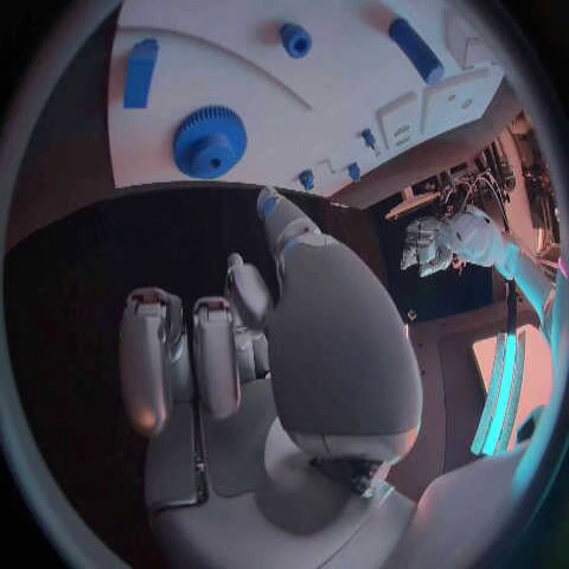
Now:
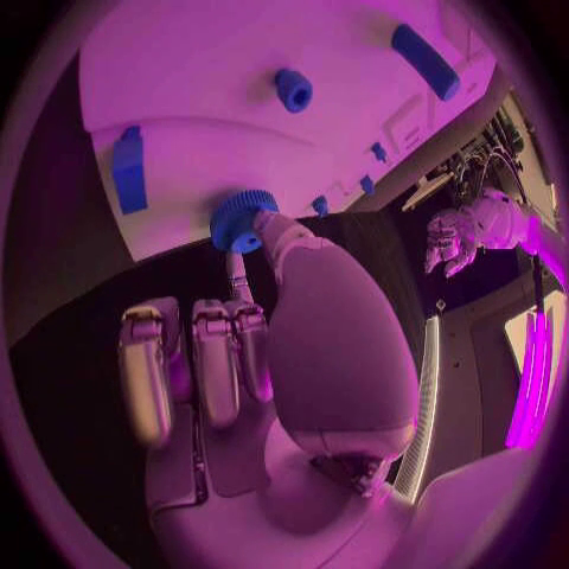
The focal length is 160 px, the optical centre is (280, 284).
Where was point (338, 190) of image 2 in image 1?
[326, 168]
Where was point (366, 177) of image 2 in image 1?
[355, 164]
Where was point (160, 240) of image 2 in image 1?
[145, 169]
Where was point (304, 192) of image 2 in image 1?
[292, 159]
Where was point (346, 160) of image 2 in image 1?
[337, 138]
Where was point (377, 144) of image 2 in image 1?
[368, 130]
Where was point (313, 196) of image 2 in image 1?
[301, 167]
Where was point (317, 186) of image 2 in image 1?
[306, 157]
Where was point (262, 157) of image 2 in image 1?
[259, 103]
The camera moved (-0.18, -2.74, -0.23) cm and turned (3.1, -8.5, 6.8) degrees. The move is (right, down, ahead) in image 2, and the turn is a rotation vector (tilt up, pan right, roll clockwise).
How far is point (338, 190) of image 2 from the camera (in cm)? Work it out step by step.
Match in image 1: (326, 168)
Lens distortion: too large to triangulate
Depth ≈ 22.4 cm
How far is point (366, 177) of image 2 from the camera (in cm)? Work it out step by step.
Match in image 1: (355, 164)
Lens distortion: too large to triangulate
Depth ≈ 22.0 cm
